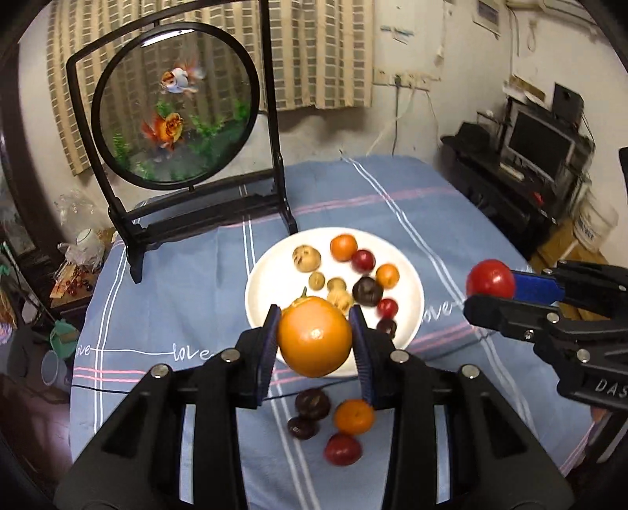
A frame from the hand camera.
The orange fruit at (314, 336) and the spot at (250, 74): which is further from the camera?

I'd go with the spot at (250, 74).

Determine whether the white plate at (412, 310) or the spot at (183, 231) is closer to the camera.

Pretty sure it's the white plate at (412, 310).

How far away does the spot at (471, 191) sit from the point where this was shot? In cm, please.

It's 123.3 centimeters away.

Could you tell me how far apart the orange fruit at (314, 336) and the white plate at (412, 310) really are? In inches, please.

It's about 10.4 inches.

